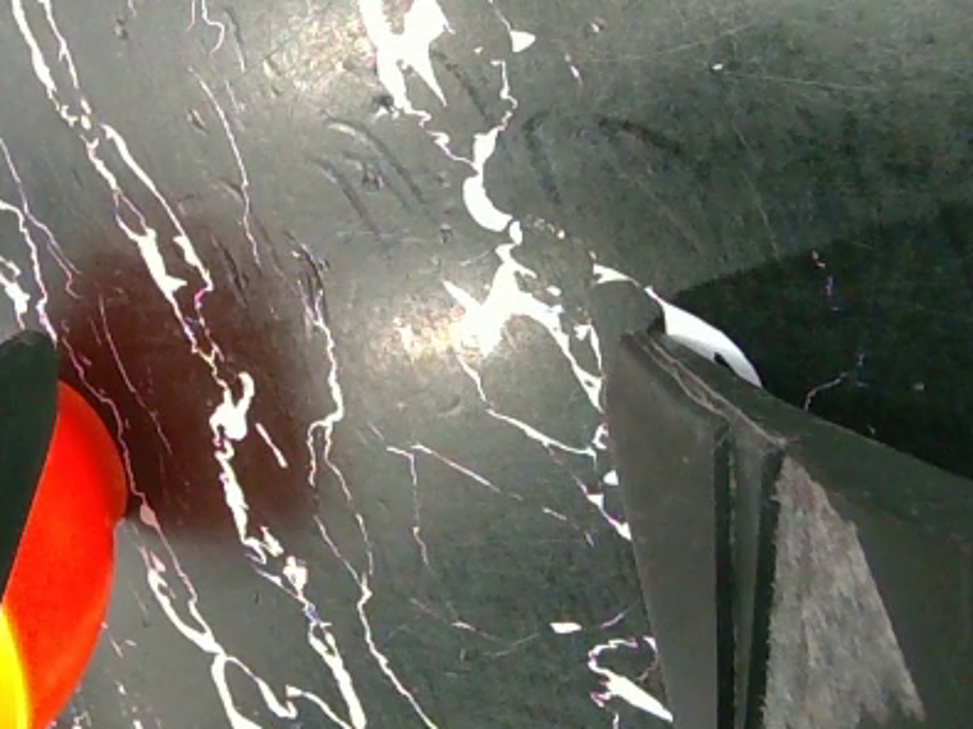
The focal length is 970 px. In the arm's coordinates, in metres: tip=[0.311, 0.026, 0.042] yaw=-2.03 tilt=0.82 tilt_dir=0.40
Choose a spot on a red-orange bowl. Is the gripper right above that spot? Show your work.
Red-orange bowl: pixel (50, 592)
Where the gripper would land: (440, 285)
Error right in the picture ≈ -0.069 m
Error up in the picture ≈ -0.079 m
Picture right, in the arm's axes = (cos(yaw), sin(yaw)) = (cos(-2.03), sin(-2.03)) = (-0.443, -0.896)
Picture up, in the arm's axes = (-sin(yaw), cos(yaw)) = (0.896, -0.443)
Move = error right × picture right + error up × picture up = -0.069 × (-0.443, -0.896) + (-0.079) × (0.896, -0.443) = (-0.040, 0.097) m
New position = tip + move = (0.311, 0.026) + (-0.040, 0.097) = (0.271, 0.123) m
Distance to move = √((-0.040)² + 0.097²) = 0.105 m
Lined up (within 0.02 m)? 0.105 ≥ 0.02, so no
